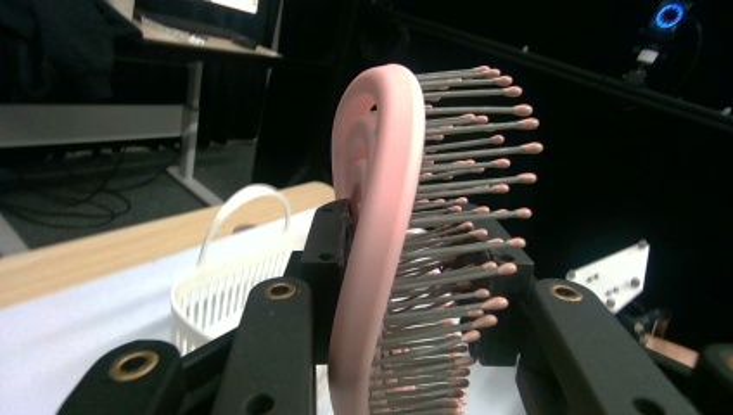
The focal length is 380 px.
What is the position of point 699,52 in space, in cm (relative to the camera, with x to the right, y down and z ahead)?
(90.1, -42.0, 101.1)

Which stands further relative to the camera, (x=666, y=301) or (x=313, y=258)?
(x=666, y=301)

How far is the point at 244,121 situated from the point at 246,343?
2.498m

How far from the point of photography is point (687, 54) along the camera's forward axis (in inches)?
40.38

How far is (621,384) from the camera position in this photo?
0.050 m

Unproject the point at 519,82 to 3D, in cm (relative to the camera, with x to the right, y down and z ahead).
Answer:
(51.2, -42.1, 125.1)

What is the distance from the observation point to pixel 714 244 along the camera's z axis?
1064mm

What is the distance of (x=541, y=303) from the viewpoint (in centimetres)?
6.9

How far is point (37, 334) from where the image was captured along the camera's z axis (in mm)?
304

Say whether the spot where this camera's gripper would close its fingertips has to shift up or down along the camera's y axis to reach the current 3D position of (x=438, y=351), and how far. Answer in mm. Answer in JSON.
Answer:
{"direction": "down", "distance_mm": 24}

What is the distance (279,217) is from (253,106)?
1965 millimetres

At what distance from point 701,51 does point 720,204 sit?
0.425 meters

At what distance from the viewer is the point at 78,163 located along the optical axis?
1.722m

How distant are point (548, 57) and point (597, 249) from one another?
645 millimetres

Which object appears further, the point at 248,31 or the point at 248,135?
the point at 248,135

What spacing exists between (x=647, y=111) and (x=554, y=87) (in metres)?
0.265

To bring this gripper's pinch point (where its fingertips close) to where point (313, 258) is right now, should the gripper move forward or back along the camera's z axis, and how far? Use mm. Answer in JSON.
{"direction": "back", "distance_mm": 35}

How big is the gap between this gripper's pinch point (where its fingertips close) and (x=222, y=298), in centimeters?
25.2

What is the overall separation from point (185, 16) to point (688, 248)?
6.669 ft

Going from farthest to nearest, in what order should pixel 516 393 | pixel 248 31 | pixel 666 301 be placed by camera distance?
pixel 248 31 > pixel 666 301 > pixel 516 393

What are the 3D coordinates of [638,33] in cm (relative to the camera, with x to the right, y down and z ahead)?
(78.0, -50.0, 106.7)

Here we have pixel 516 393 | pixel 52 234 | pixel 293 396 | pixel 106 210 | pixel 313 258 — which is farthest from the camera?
pixel 106 210

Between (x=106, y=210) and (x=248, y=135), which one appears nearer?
(x=106, y=210)

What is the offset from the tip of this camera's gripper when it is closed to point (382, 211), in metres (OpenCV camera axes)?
(-0.007, -0.007, -0.051)

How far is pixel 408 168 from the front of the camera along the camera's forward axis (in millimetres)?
64

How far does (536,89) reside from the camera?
4.025 feet

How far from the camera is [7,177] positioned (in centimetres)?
148.9
